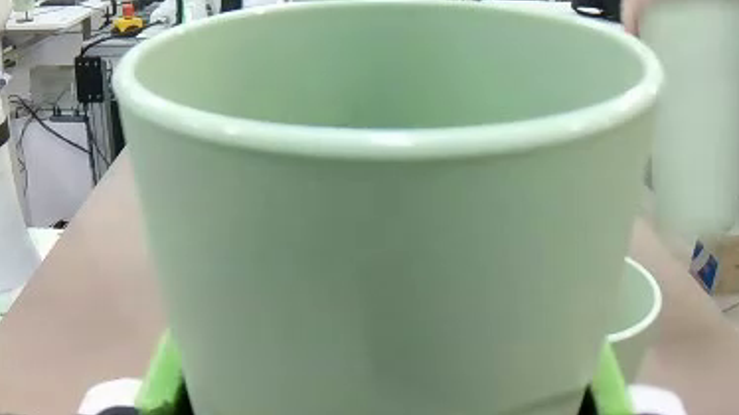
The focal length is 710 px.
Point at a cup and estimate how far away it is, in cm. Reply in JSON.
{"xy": [386, 224], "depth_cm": 7.2}
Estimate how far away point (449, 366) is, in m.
0.08
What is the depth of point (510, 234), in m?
0.07
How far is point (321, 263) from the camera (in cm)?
7.5
